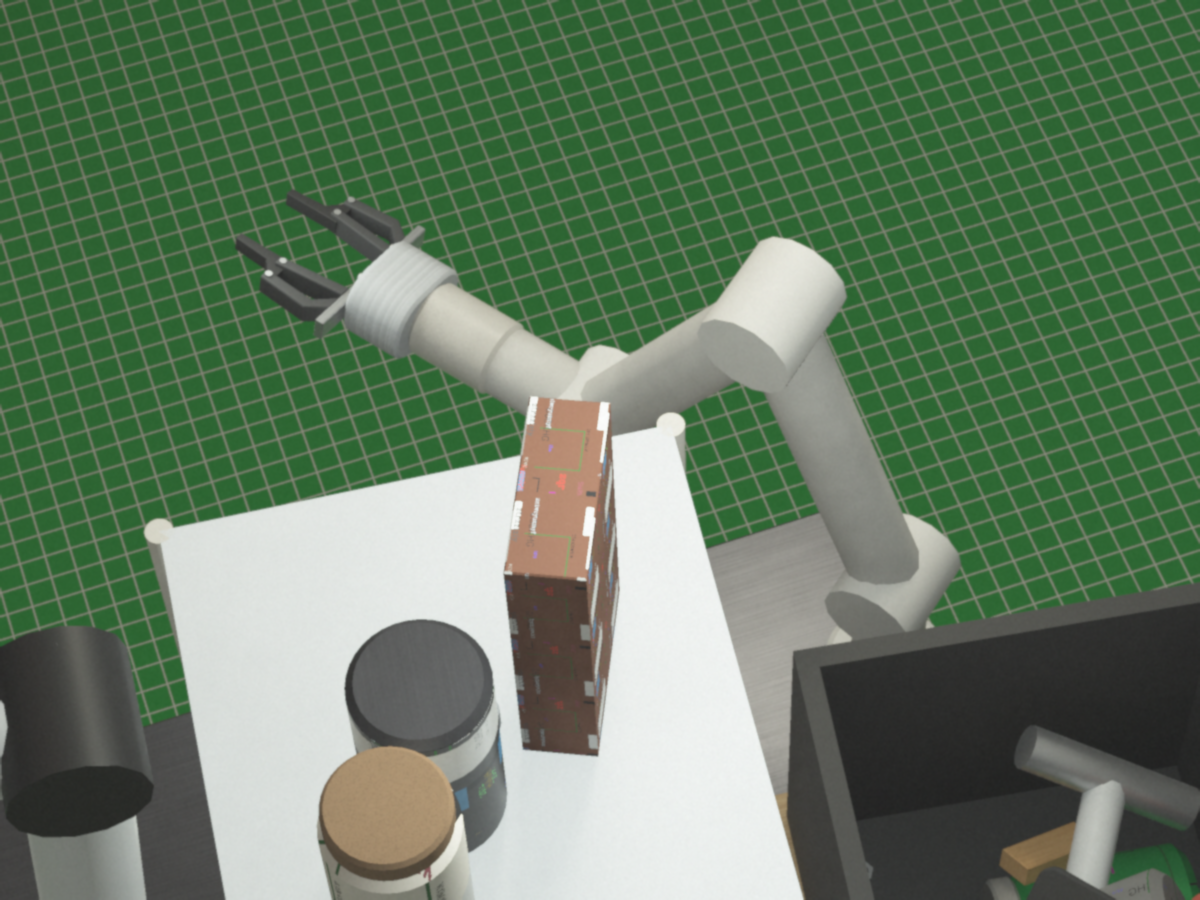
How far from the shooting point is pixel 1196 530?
3321 mm

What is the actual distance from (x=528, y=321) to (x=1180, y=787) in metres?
1.553

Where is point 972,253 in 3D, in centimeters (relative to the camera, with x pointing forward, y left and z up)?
(349.8, -38.1, 20.1)

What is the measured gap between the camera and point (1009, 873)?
2.032 m

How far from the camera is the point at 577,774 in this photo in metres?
1.614

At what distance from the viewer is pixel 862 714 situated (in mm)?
2011

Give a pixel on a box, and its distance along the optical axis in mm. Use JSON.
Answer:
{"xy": [563, 575], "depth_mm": 1472}

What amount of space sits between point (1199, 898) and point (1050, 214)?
5.492 ft

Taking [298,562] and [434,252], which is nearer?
[298,562]

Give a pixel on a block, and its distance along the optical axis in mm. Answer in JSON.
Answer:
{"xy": [1038, 854], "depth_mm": 2029}

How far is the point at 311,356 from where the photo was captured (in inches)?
136.07

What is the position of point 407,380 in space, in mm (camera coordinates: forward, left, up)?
(3438, 193, 70)

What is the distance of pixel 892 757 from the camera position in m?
2.067

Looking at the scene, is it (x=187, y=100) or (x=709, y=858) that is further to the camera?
(x=187, y=100)

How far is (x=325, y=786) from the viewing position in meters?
1.448

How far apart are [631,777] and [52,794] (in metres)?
0.273

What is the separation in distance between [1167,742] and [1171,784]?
4.38 inches

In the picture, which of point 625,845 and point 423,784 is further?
point 625,845

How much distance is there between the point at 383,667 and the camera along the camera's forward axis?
1509 mm
